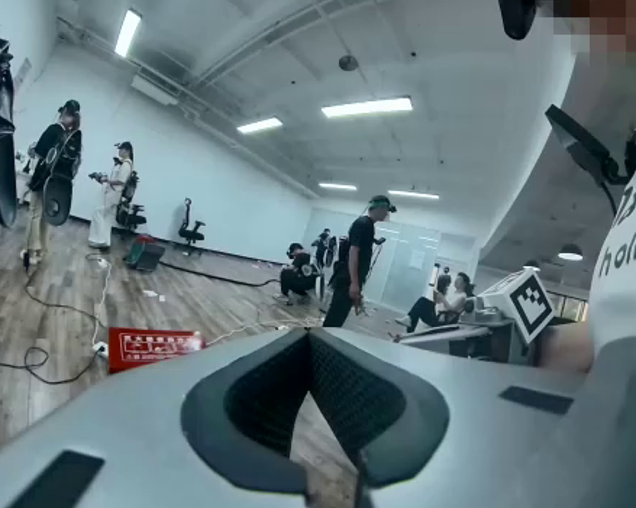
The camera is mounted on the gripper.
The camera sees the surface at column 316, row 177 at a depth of 258.7 in.
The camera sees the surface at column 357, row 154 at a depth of 205.7 in.
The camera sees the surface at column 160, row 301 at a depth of 75.2 in.
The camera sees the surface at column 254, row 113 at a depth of 169.5 in.
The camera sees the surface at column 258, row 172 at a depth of 221.7 in.
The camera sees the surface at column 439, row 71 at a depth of 83.2 in.
